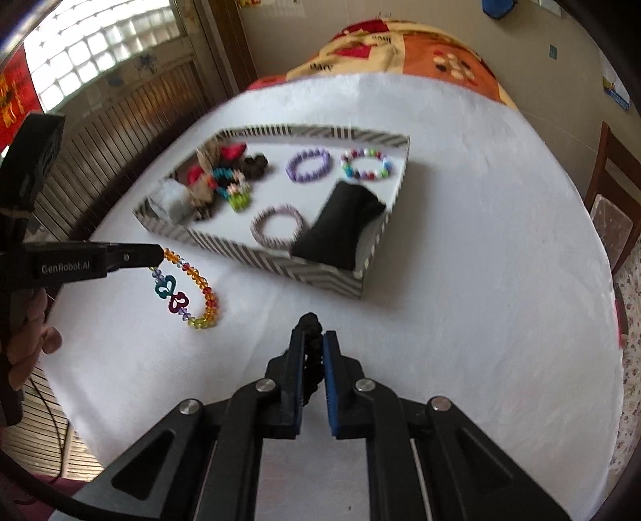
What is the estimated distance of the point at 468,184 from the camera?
25.1 cm

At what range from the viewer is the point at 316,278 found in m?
0.194

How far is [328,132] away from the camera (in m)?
0.309

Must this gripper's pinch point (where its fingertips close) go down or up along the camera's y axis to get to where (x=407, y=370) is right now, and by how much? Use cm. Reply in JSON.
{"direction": "down", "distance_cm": 3.4}

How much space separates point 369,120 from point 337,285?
32.0 cm

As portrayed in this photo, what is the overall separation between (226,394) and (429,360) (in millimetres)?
159

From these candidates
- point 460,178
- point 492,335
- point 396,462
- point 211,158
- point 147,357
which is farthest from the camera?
point 211,158

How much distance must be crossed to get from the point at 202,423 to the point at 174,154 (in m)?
0.562

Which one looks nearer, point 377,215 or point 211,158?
point 377,215

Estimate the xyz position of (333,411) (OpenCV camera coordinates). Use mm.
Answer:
(8, 45, 71)

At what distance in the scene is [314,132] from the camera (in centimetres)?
31.8

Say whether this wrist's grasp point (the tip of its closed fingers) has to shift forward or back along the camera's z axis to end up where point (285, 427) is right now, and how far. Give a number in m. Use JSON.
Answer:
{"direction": "back", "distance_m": 0.064}

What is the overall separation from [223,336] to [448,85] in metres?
0.547

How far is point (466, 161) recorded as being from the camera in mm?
276

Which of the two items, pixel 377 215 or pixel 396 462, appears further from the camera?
pixel 377 215

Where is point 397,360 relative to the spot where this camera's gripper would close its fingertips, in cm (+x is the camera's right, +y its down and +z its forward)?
(6.4, 2.7, 3.6)

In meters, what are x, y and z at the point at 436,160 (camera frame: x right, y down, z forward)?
(0.180, -0.160, 0.285)

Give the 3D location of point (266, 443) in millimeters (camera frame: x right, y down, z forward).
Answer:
(-31, 123, 146)

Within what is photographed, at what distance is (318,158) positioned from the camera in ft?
1.039

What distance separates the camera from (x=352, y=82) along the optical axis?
1.195 feet

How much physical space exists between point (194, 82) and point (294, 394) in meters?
0.863

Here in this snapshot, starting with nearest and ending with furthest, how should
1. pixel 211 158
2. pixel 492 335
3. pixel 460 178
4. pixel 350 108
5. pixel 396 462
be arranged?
pixel 396 462, pixel 492 335, pixel 460 178, pixel 211 158, pixel 350 108

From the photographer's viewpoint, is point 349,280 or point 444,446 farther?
point 349,280

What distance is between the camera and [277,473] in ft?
0.433

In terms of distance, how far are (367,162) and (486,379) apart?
281 mm

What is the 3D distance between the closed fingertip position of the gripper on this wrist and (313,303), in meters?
0.073

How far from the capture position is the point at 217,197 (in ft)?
1.005
